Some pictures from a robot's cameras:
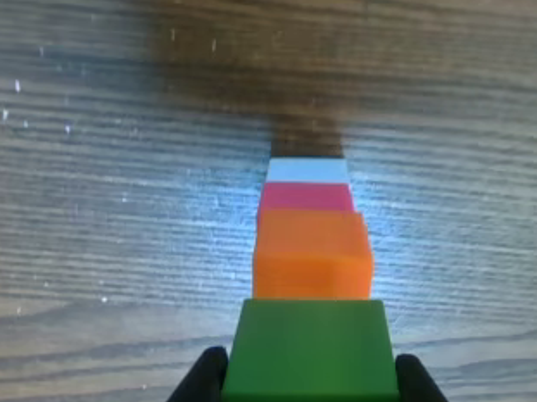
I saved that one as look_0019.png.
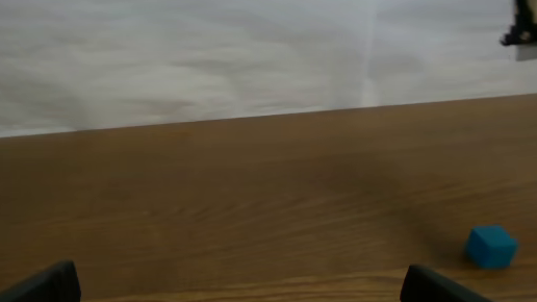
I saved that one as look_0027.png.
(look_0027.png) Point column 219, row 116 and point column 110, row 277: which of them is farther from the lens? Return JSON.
{"answer": "point column 219, row 116"}
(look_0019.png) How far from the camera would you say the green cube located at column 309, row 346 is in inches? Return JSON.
{"answer_in": 3.4}
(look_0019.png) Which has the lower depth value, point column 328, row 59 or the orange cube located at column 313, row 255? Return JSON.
{"answer": "orange cube located at column 313, row 255"}
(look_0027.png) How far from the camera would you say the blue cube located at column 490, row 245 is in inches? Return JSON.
{"answer_in": 12.3}
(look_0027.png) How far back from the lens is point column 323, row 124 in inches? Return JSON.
{"answer_in": 24.0}
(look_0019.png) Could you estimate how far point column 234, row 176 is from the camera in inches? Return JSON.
{"answer_in": 7.6}
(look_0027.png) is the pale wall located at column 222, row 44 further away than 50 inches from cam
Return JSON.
{"answer": false}
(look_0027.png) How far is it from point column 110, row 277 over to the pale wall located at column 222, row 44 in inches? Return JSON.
{"answer_in": 16.2}
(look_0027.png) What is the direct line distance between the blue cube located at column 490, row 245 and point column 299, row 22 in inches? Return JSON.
{"answer_in": 16.7}
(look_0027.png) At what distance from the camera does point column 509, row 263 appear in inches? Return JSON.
{"answer_in": 12.6}
